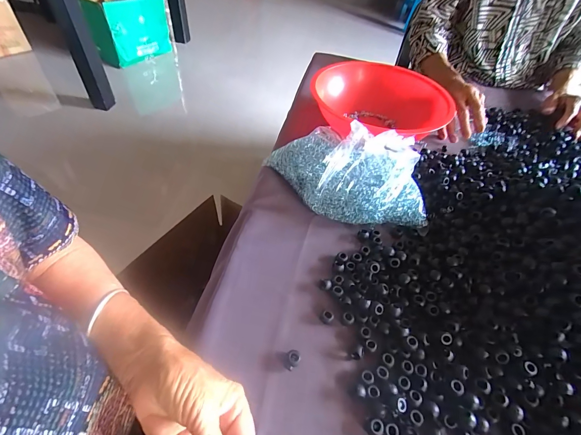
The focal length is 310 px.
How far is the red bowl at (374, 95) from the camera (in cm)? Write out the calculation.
Opposite edges: (312, 96), (454, 100)
Actual size: about 25.7 cm
Size in the image = sqrt((454 - 312)^2 + (100 - 96)^2) = 142 px
Distance from the camera = focal length * actual size / size in the image = 310 * 25.7 / 142 = 56.1 cm
